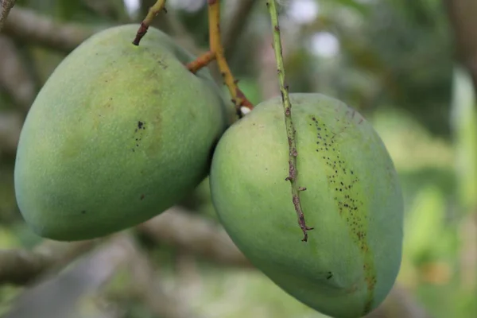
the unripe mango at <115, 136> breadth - 75 millimeters.
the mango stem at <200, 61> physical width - 5 millimeters.
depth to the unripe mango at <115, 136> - 398 millimeters.
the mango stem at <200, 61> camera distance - 436 millimeters.
